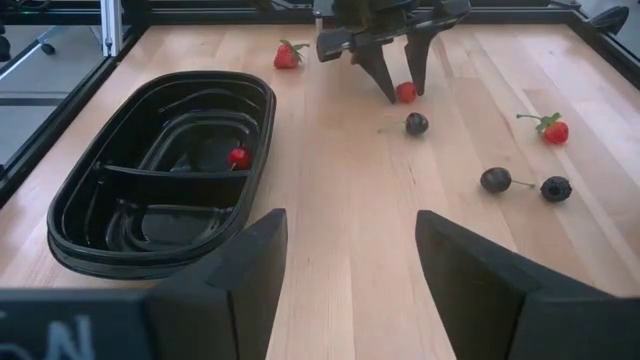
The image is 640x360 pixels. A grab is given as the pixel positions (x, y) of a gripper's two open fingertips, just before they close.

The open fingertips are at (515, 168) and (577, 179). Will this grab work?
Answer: No

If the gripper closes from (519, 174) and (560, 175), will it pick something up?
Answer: No

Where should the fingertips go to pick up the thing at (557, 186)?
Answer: [[530, 181], [576, 208]]

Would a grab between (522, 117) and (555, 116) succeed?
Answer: No

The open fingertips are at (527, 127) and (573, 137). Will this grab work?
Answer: Yes

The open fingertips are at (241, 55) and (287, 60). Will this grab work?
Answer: No

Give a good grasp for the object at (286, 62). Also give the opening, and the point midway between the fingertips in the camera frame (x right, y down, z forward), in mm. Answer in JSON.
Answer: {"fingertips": [[266, 56], [312, 63]], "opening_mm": 73, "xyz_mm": [-46, -176, 472]}

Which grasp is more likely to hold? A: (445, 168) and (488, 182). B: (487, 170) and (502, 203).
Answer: B

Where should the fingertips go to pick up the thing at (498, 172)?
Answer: [[463, 177], [523, 192]]

